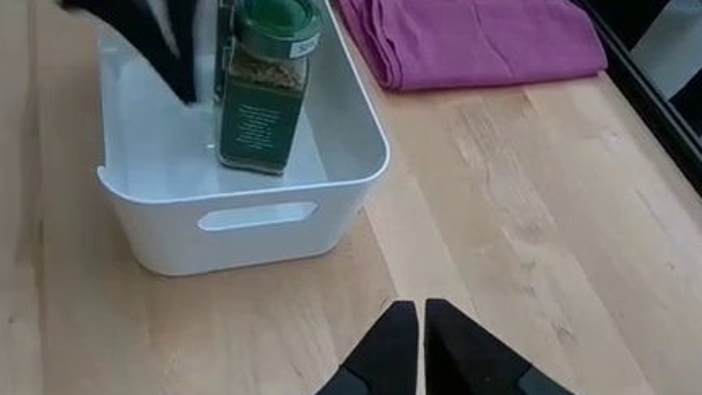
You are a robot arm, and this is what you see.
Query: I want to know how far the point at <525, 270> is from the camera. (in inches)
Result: 13.8
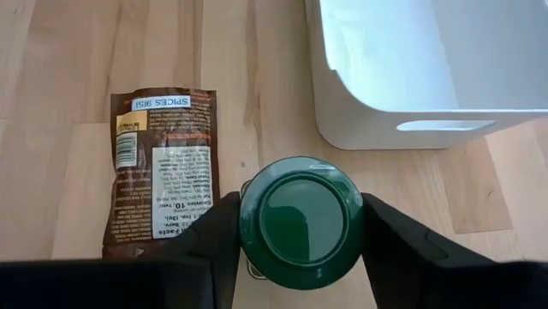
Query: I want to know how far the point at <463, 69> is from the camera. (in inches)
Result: 9.0
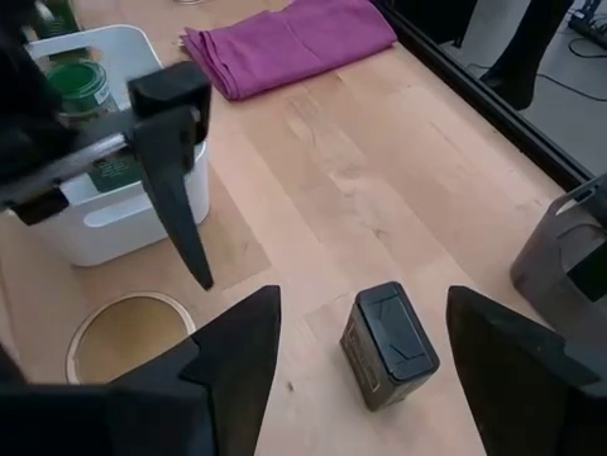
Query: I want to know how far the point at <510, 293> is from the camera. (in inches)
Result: 13.3
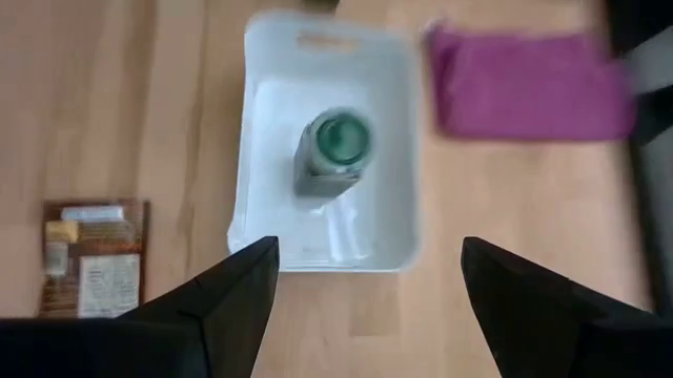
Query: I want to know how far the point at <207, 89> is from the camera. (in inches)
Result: 12.6
